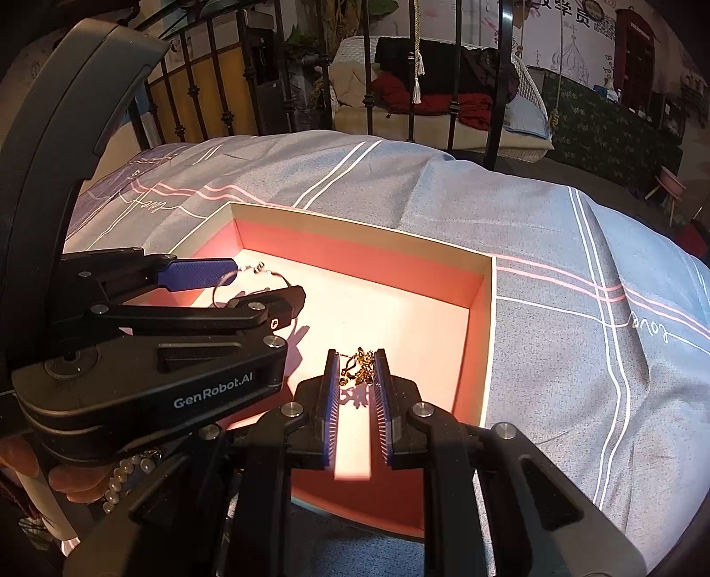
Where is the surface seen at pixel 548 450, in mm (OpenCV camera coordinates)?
(107, 89, 101)

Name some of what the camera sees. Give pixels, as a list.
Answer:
- bangle (261, 268)

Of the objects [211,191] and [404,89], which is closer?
[211,191]

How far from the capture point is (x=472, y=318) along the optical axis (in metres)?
0.162

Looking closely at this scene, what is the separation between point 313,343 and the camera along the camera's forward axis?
166 mm

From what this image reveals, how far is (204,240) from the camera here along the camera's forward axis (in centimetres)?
18.6

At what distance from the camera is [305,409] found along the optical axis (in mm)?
75

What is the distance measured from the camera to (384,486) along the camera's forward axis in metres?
0.109

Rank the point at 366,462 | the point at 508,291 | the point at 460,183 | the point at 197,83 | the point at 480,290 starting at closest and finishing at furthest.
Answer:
the point at 366,462 < the point at 480,290 < the point at 508,291 < the point at 460,183 < the point at 197,83

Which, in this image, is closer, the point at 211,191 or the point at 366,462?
the point at 366,462

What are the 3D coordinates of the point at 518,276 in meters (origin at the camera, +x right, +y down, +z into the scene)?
(0.133, -0.009, 0.191)

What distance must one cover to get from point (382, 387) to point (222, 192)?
288 millimetres

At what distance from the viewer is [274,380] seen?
0.269ft

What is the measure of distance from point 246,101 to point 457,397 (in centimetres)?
88.8

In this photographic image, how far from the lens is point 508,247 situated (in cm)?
21.3

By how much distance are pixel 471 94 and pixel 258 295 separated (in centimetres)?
135.3

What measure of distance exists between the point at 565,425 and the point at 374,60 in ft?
5.351

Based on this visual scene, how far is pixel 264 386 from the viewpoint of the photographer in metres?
0.080
